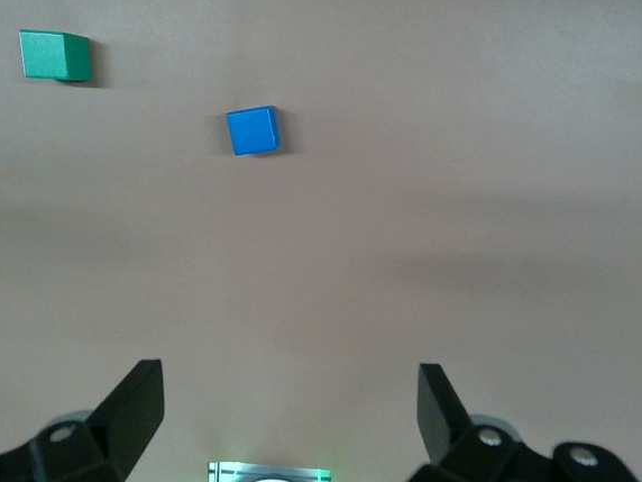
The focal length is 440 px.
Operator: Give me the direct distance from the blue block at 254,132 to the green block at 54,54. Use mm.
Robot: 228 millimetres
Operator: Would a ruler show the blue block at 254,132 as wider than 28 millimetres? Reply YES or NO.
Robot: YES
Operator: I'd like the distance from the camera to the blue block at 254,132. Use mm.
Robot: 494 millimetres
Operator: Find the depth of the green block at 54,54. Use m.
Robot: 0.464 metres
